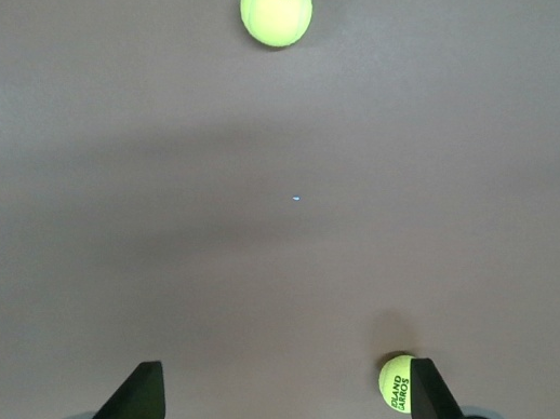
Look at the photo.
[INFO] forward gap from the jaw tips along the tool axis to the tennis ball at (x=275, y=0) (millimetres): 238
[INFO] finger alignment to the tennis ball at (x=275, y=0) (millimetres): left 23, then up 225
